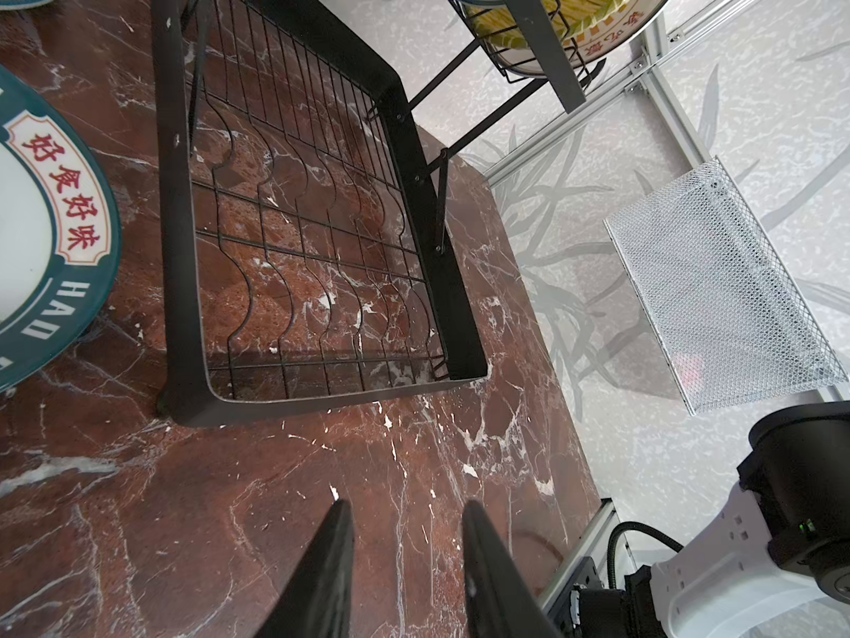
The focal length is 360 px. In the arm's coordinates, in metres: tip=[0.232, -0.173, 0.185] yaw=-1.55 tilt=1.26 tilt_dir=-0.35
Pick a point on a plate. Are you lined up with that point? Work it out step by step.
Plate: pixel (13, 237)
Where the gripper would land, going straight down: (169, 557)
Offset right in the image ≈ -0.124 m
Offset up in the image ≈ 0.127 m
Image right, in the arm's axes = (cos(yaw), sin(yaw)) = (cos(-1.55), sin(-1.55)) = (0.021, -1.000)
Image up, in the arm's axes = (-sin(yaw), cos(yaw)) = (1.000, 0.021)
Move = offset right × image right + offset up × image up = -0.124 × (0.021, -1.000) + 0.127 × (1.000, 0.021) = (0.124, 0.127) m
Goal = tip + move = (0.232, -0.173) + (0.124, 0.127) = (0.356, -0.046) m
Distance to move = √(0.124² + 0.127²) = 0.177 m
Lined up (within 0.02 m)? 0.177 ≥ 0.02, so no
